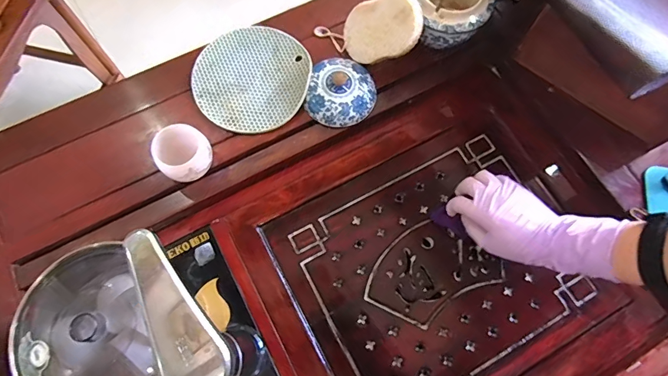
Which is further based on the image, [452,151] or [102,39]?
[102,39]

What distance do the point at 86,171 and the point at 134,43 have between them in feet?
3.65

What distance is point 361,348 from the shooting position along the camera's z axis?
0.48m

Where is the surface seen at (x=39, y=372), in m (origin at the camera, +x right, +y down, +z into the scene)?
(-0.275, 0.172, 0.381)

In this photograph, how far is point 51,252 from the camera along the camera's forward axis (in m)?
0.49

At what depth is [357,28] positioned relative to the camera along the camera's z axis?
1.835 ft

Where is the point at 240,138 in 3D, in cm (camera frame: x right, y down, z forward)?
(-12.2, -6.5, 53.2)

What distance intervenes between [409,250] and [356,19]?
0.32 metres

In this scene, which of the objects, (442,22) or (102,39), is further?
(102,39)

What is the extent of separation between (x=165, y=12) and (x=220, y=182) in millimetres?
1265

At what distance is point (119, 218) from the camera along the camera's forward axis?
512 mm

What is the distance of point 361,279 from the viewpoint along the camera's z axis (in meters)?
0.51

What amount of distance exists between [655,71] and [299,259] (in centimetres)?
43.5

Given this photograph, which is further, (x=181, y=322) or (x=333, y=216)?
(x=333, y=216)

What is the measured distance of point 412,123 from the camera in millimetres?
583

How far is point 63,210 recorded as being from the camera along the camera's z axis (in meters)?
0.51

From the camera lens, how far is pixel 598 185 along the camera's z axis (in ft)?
1.73

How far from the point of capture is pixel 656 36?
1.451ft

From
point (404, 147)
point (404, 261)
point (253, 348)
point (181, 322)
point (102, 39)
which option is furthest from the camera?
point (102, 39)

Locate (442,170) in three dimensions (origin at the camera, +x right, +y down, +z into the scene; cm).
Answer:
(14.8, -2.4, 56.1)

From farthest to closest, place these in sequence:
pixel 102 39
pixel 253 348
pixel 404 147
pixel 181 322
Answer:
pixel 102 39 > pixel 404 147 > pixel 253 348 > pixel 181 322

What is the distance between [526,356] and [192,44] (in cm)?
152.2

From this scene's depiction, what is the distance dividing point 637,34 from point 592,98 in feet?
0.39
